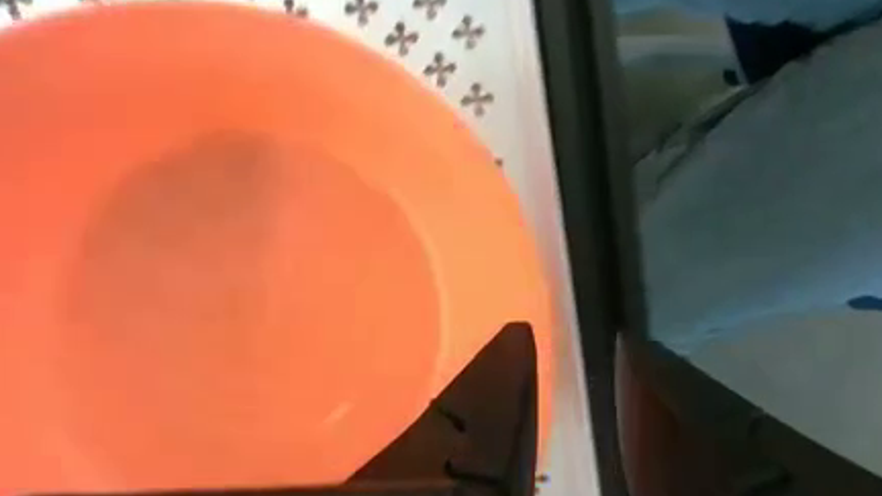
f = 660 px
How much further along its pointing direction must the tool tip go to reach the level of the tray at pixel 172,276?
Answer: It's 33 mm.
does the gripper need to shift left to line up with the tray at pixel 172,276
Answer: yes
